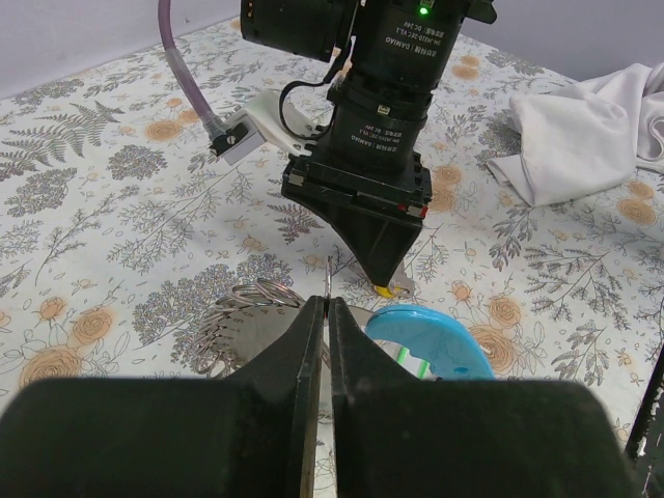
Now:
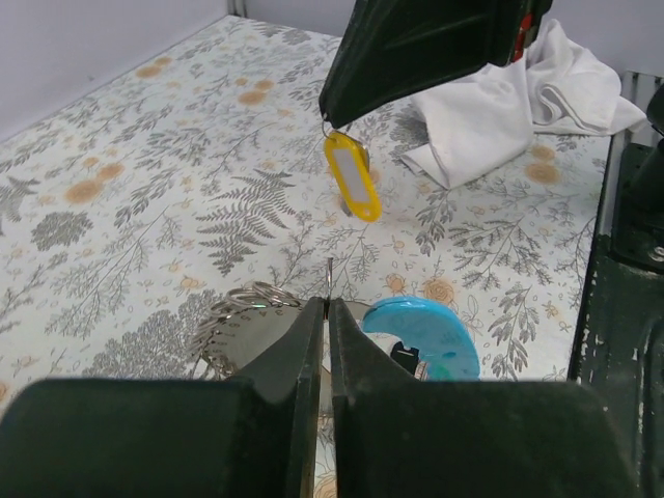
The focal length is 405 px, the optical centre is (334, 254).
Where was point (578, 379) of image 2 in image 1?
[643, 439]
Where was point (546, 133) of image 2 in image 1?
[648, 169]
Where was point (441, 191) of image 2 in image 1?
[523, 207]
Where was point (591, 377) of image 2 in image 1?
[659, 441]
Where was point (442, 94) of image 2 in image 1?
[545, 106]
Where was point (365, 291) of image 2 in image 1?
[428, 292]
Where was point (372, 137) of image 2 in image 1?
[460, 136]
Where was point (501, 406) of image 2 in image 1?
on the gripper
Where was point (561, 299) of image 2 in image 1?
[637, 349]
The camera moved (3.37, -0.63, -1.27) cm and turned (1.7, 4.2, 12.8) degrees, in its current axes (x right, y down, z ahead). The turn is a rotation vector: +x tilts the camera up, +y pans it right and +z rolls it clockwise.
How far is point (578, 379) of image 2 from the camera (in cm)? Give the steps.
In image 1: (643, 439)
Lens distortion: small
Corrected for the turn = (643, 439) rotated by (-1.7, -4.2, -12.8) degrees = (634, 376)
Disparity in x = 634 - 578 = 56 px
Pixels from centre = 634 - 334 = 300 px
Depth = (focal length * move right - pixels from centre * move ahead) / disparity = (405 * 3.37 - 300 * (-1.27)) / 56 = (1364.85 - (-381)) / 56 = 1745.85 / 56 = 31.2 cm
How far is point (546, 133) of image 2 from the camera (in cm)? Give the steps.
In image 1: (648, 169)
Lens distortion: small
Corrected for the turn = (648, 169) rotated by (-1.7, -4.2, -12.8) degrees = (578, 125)
Disparity in x = 578 - 546 = 32 px
Pixels from centre = 578 - 334 = 244 px
Depth = (focal length * move right - pixels from centre * move ahead) / disparity = (405 * 3.37 - 244 * (-1.27)) / 32 = (1364.85 - (-309.88)) / 32 = 1674.73 / 32 = 52.3 cm
